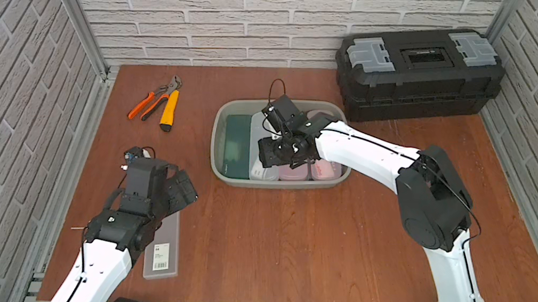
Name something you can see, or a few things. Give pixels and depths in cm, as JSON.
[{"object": "dark green pencil case", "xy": [237, 157], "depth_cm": 100.2}, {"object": "orange handled pliers", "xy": [146, 106], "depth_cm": 112.6}, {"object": "black plastic toolbox", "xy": [417, 75], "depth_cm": 99.9}, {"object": "yellow handled cutter", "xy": [166, 122], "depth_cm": 109.0}]
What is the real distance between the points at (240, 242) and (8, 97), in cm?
59.4
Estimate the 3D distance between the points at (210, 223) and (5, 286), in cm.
45.0
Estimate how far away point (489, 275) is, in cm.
84.9
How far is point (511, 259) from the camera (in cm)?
87.2
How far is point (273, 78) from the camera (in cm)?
122.1
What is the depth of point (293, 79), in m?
1.221
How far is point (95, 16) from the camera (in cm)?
111.3
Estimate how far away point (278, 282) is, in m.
0.838
